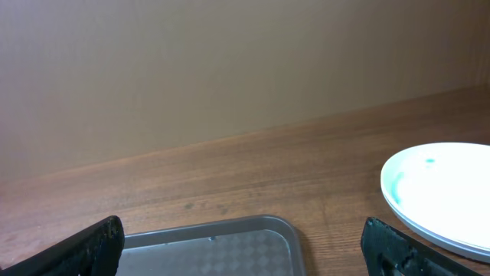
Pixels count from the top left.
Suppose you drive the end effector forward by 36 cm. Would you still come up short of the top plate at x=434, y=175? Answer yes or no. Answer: No
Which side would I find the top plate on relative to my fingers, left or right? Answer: Right
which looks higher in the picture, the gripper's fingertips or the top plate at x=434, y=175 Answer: The top plate at x=434, y=175
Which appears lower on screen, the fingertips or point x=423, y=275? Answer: Point x=423, y=275
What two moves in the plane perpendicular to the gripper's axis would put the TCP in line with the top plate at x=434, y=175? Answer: 26.5 cm to the right and 11.9 cm down
